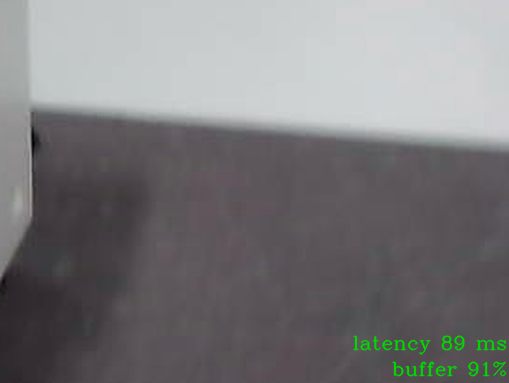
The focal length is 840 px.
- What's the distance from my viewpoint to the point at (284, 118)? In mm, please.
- 742 millimetres
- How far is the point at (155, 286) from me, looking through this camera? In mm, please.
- 484 millimetres
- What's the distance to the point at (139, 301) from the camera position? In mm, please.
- 468 millimetres
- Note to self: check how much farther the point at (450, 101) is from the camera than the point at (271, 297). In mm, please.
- 250 millimetres
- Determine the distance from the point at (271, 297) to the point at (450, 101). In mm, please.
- 326 millimetres
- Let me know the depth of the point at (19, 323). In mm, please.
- 436 millimetres
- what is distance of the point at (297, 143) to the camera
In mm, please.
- 713 millimetres
